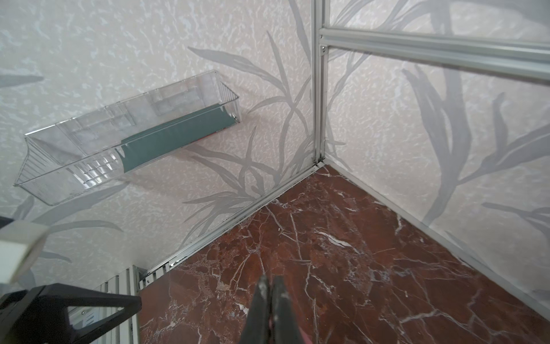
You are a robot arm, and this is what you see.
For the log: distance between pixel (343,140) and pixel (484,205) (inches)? 14.2in
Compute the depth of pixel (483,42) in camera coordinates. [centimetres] 29.0cm
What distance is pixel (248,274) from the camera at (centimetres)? 51.1cm
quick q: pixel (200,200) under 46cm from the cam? no
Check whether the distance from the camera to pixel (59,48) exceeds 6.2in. yes
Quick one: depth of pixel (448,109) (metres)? 0.375m
